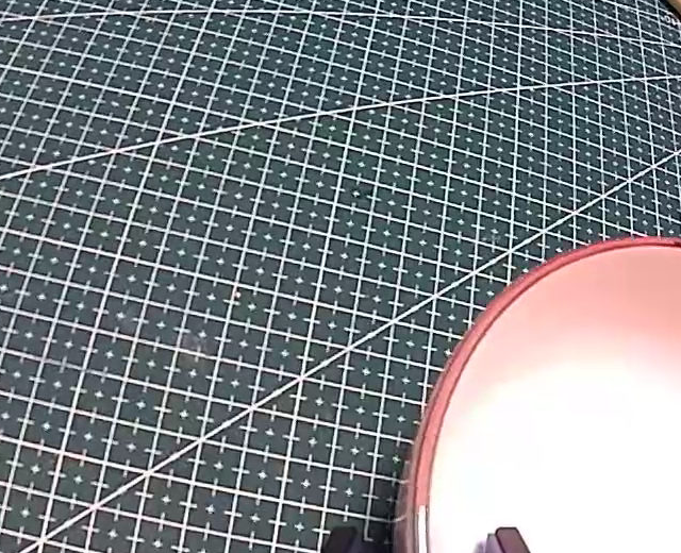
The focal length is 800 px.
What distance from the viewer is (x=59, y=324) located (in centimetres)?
17.8

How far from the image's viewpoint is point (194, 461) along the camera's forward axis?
171mm

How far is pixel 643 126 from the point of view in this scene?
260 millimetres

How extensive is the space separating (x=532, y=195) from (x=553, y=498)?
11.3cm

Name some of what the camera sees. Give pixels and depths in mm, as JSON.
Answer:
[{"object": "green cutting mat", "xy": [106, 180], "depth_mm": 199}, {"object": "bowl", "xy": [671, 468], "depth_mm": 149}]

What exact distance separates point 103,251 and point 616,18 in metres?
0.216

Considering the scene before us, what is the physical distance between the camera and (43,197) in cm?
19.2

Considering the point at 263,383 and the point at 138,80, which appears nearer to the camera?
the point at 263,383

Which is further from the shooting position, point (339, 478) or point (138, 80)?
point (138, 80)

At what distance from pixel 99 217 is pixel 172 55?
60 mm

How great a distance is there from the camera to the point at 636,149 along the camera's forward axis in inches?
9.95

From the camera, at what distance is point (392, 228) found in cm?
21.3

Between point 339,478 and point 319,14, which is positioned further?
point 319,14

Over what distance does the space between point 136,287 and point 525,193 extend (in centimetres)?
11.7

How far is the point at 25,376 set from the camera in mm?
170

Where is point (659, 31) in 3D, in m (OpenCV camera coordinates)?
(0.128, -0.104, 0.291)

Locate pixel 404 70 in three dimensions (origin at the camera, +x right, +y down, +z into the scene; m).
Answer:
(0.019, -0.066, 0.242)

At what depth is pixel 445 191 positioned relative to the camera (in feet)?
0.732
